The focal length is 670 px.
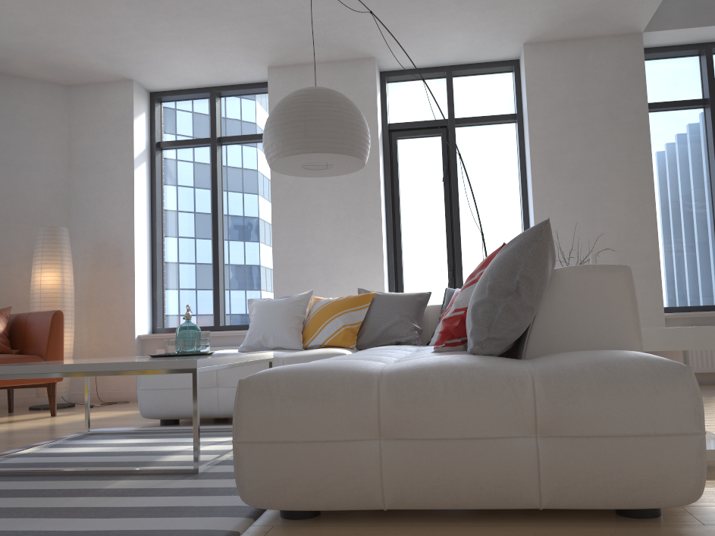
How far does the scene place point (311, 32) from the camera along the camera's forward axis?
18.2 ft

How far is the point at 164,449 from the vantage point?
10.5 feet

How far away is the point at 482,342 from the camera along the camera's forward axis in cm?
208

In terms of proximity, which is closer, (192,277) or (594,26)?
(594,26)

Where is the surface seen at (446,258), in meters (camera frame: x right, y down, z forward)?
(0.83, -0.08, 6.26)

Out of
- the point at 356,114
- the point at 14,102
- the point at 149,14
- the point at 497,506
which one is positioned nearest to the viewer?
the point at 497,506

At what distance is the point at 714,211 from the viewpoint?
5.93 m

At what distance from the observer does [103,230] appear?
20.6 ft

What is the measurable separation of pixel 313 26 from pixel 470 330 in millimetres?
3976

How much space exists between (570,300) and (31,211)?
5408mm

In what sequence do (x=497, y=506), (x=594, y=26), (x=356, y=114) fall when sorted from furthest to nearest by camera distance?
(x=594, y=26)
(x=356, y=114)
(x=497, y=506)

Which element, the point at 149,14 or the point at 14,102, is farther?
the point at 14,102

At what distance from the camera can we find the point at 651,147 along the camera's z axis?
6083 millimetres

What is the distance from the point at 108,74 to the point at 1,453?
13.3ft

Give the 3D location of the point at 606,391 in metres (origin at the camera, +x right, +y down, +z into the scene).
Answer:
(0.64, 0.32, 1.72)

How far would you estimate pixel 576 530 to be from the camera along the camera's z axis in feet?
5.55

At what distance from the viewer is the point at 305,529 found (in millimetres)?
1802

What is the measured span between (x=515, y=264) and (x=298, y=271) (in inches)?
157

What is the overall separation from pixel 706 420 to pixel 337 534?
2.58 metres

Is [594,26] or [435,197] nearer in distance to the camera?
[594,26]

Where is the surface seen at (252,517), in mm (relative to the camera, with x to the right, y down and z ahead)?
(-298, 712, 1914)

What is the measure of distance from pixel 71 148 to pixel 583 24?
4.73 metres

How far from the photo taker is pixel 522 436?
1749mm
